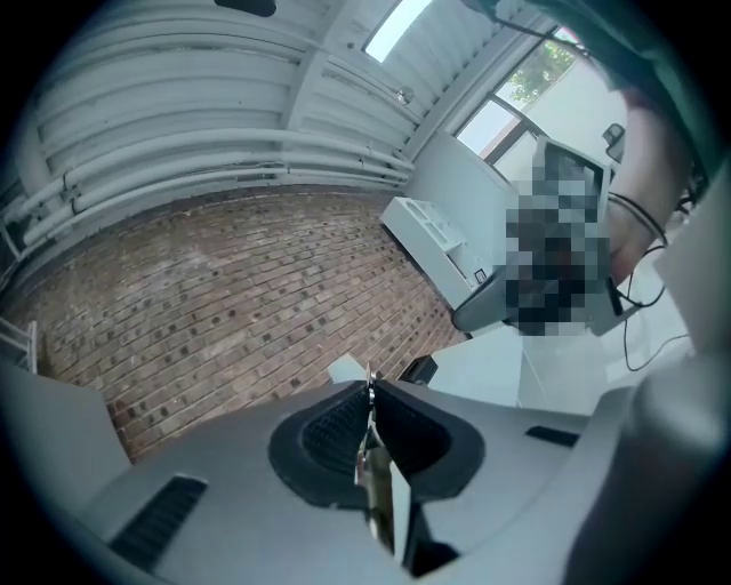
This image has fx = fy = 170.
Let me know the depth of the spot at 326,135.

130.4 cm or so.

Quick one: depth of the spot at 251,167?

It's roughly 97.0 cm from the lens.

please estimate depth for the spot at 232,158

Its depth is about 79.3 cm.

